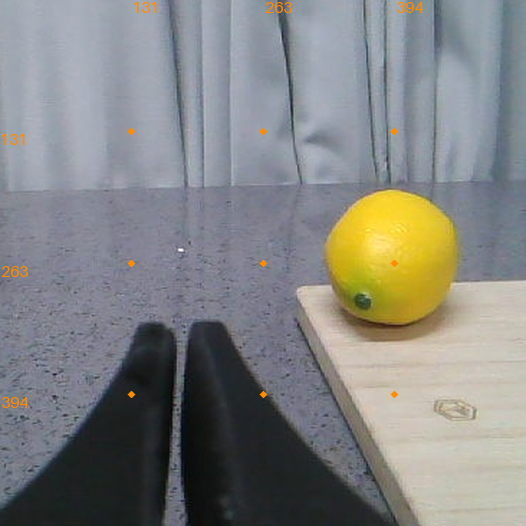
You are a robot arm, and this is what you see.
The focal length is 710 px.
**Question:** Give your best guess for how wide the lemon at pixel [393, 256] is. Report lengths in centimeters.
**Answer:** 6.7

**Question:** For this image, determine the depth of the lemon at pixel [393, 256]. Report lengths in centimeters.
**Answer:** 35.0

